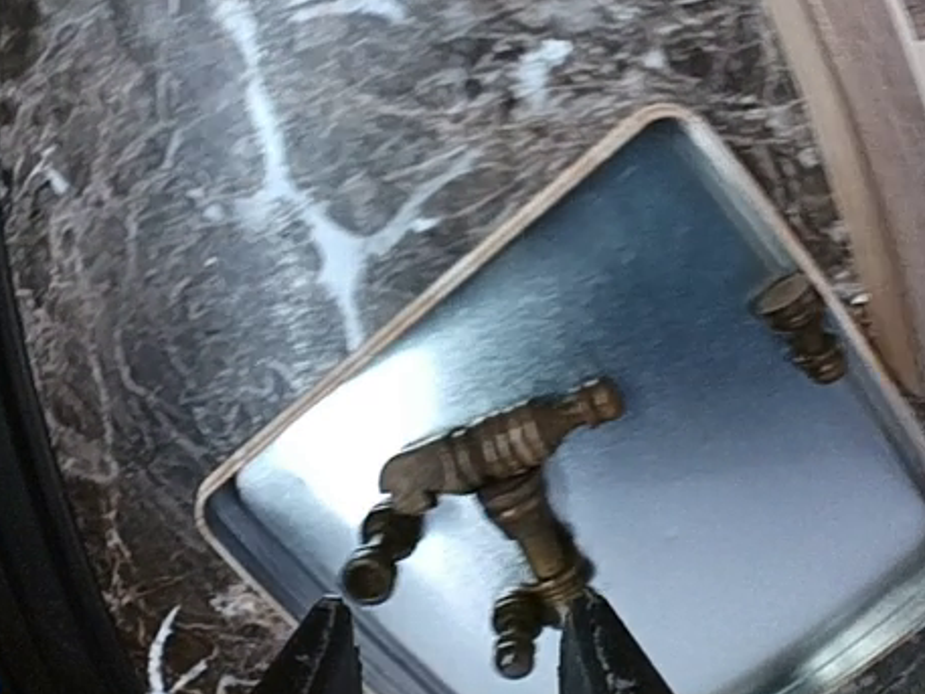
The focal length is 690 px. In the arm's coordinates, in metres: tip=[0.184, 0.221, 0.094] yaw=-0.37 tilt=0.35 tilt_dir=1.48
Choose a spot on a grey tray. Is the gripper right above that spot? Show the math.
Grey tray: at (770, 518)
Spot straight below the gripper: (489, 465)
Error right in the picture ≈ 0.077 m
Error up in the picture ≈ -0.024 m
Picture right, in the arm's axes = (cos(yaw), sin(yaw)) = (cos(-0.37), sin(-0.37)) = (0.932, -0.362)
Picture up, in the arm's axes = (-sin(yaw), cos(yaw)) = (0.362, 0.932)
Move = error right × picture right + error up × picture up = 0.077 × (0.932, -0.362) + (-0.024) × (0.362, 0.932) = (0.063, -0.050) m
Goal = tip + move = (0.184, 0.221) + (0.063, -0.050) = (0.247, 0.171) m
Length of the move = √(0.063² + (-0.050)²) = 0.080 m
Lined up (within 0.02 m)? 0.080 ≥ 0.02, so no
